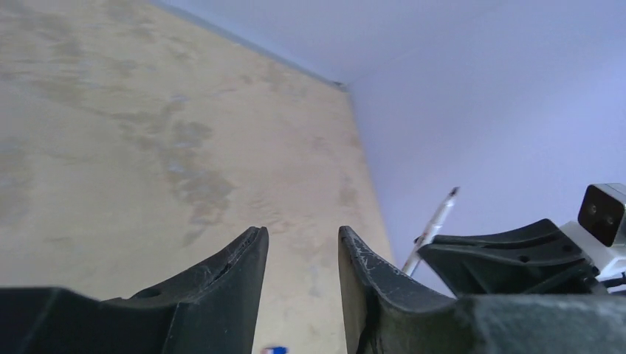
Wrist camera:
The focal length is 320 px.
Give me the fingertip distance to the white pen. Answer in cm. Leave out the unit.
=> 16.1
